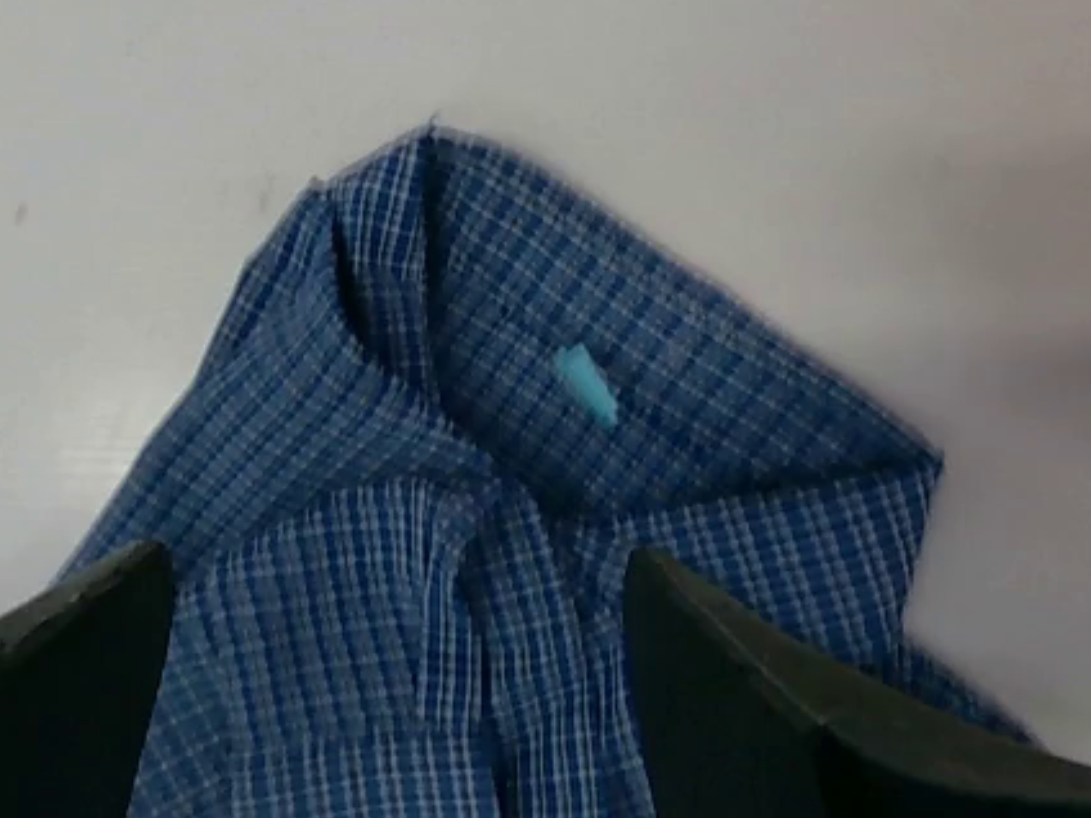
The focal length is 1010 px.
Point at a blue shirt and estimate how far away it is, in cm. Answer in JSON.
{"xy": [464, 394], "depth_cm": 27.3}
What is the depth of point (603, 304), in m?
0.267
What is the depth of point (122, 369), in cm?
30.6
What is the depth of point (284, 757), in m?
0.257
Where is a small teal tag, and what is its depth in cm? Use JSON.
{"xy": [577, 371], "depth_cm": 26.8}
